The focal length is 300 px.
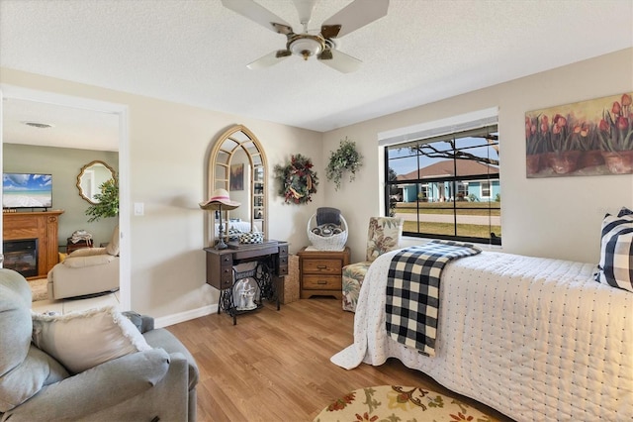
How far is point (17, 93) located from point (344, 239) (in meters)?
3.42

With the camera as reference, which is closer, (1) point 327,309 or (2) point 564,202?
(2) point 564,202

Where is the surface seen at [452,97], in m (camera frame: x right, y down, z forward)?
(1.42, -1.18, 3.11)

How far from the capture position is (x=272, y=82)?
8.76 ft

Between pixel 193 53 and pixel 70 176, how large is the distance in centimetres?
497

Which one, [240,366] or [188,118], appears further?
[188,118]

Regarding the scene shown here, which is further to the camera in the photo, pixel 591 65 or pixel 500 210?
pixel 500 210

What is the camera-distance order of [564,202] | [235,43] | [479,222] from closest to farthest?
[235,43]
[564,202]
[479,222]

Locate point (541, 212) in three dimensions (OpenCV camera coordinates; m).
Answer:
(1.94, 0.01, 2.56)

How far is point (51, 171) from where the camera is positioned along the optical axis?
5316mm

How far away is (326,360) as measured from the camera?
235 cm

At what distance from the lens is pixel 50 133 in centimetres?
439

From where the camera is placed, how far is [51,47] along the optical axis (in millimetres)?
2039

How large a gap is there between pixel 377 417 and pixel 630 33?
115 inches

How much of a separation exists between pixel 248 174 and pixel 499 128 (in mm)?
2750

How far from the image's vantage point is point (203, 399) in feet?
6.23

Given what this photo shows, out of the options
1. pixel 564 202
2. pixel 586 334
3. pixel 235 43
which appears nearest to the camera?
pixel 586 334

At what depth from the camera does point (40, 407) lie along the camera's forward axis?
98cm

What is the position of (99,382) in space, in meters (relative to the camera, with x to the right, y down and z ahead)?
(-0.79, 0.62, 1.08)

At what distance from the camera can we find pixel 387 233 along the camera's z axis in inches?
140

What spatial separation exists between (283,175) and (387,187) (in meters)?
1.39

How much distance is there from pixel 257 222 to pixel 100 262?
2233 millimetres

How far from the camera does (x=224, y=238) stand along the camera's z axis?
345 centimetres
